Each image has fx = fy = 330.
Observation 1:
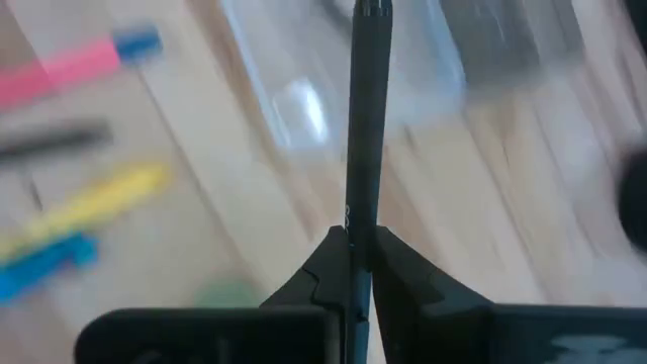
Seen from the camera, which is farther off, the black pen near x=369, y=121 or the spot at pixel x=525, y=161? spot at pixel x=525, y=161
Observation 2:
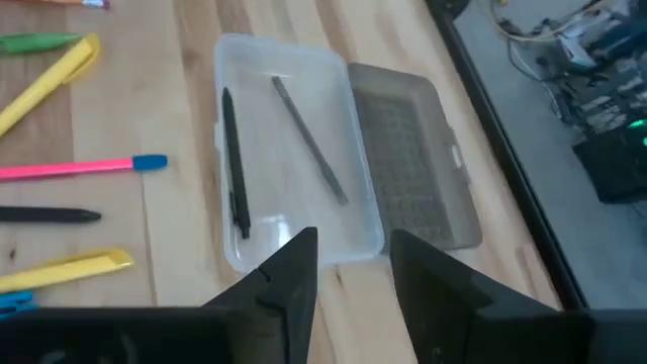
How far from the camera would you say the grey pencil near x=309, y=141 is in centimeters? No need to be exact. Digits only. 33
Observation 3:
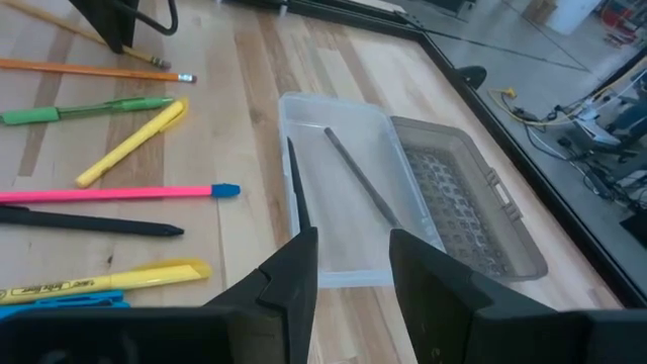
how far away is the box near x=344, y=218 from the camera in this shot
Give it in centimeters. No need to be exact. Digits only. 32
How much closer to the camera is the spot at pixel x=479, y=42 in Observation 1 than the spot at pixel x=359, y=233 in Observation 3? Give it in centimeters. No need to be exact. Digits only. 5
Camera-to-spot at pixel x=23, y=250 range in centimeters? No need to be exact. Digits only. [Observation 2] 21
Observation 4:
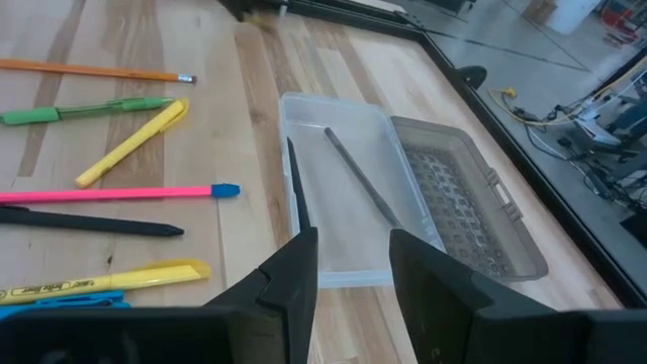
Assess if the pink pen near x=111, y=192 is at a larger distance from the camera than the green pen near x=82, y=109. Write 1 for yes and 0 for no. 0
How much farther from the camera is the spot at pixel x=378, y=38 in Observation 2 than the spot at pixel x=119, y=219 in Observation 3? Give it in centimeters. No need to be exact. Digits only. 22
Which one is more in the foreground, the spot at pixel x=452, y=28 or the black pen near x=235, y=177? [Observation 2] black pen near x=235, y=177
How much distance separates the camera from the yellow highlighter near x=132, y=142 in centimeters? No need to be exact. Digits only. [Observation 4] 29
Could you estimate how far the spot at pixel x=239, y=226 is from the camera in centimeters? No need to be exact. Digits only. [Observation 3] 28
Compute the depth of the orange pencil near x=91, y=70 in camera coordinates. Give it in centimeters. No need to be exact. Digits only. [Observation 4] 33
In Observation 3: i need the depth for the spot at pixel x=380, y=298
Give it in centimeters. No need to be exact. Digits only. 28
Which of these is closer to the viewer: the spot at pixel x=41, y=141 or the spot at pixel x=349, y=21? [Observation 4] spot at pixel x=41, y=141
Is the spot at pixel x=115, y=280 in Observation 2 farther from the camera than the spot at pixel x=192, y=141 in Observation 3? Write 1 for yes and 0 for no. 0
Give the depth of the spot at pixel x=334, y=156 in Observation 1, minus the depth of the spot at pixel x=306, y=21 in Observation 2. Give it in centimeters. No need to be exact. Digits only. -18
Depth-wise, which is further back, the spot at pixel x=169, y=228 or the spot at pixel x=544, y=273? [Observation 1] spot at pixel x=544, y=273
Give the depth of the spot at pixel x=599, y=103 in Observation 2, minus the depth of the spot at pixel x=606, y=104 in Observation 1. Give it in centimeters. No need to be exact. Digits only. 220
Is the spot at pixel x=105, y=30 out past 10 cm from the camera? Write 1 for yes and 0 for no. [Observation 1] 1
